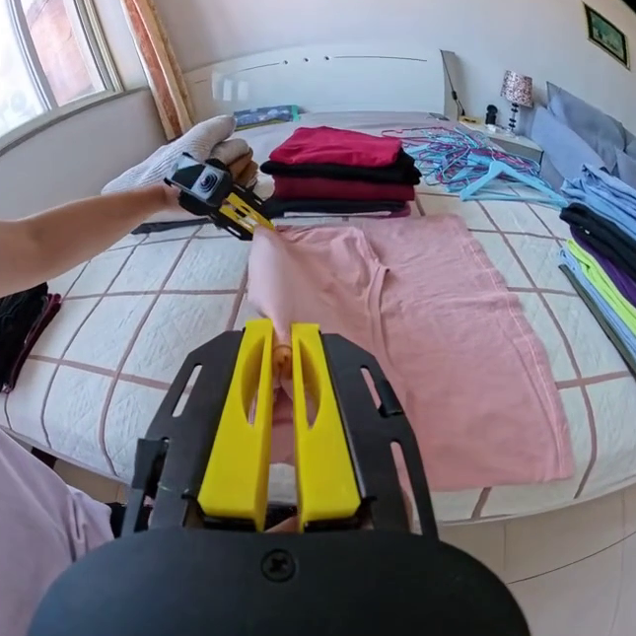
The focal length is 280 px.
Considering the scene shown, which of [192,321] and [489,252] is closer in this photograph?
[192,321]

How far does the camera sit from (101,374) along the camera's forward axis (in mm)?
374

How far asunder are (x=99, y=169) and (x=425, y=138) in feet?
4.871

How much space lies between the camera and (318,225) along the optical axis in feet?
1.962

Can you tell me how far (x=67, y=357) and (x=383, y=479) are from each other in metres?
0.616

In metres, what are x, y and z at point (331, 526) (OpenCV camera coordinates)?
(0.005, 0.049, 0.054)

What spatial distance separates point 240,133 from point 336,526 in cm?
190.7

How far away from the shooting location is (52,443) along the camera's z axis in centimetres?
33.8

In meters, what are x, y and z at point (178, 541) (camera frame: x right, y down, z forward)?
(-0.027, 0.044, 0.038)

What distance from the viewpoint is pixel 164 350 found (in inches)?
15.59

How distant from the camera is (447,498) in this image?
0.912 ft

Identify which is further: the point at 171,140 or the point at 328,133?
the point at 171,140

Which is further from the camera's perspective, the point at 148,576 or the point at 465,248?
the point at 465,248

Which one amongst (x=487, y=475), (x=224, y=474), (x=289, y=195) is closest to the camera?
(x=224, y=474)

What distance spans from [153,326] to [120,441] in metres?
0.204

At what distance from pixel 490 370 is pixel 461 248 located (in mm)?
279

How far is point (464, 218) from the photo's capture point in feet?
2.006

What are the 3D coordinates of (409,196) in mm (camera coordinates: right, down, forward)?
(193, -255, 546)

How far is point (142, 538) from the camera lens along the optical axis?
3.7 cm

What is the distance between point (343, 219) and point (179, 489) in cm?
62.0

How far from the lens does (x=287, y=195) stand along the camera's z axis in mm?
609

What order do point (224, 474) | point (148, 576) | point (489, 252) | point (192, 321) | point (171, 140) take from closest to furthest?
point (148, 576), point (224, 474), point (192, 321), point (489, 252), point (171, 140)

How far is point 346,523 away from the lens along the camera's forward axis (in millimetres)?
55
